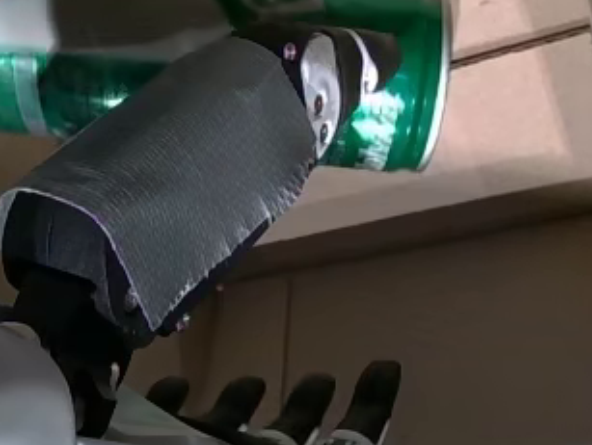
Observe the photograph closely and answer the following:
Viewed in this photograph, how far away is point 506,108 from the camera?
0.261 metres

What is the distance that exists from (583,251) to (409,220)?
0.215ft

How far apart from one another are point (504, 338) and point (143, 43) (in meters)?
0.173

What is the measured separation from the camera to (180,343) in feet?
1.092

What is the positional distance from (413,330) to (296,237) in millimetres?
62

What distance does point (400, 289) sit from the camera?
12.55 inches

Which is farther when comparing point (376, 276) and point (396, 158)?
point (376, 276)

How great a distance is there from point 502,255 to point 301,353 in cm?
9.1

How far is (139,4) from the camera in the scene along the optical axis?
19.8 centimetres

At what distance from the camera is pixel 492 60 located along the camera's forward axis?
0.803ft

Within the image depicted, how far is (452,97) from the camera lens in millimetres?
258

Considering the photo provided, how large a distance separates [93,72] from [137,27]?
0.059 ft

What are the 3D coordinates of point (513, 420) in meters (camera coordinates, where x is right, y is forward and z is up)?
(0.076, 0.272, -0.070)

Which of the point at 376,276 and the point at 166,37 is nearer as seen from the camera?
the point at 166,37

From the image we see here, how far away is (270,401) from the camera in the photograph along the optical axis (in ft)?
1.037

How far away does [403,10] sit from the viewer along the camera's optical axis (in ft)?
0.659

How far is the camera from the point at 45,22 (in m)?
0.200

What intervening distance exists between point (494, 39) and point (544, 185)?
0.246ft

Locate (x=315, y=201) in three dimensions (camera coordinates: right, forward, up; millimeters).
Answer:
(7, 304, 9)

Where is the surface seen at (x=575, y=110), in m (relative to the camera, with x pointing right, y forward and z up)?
(0.094, 0.262, 0.038)
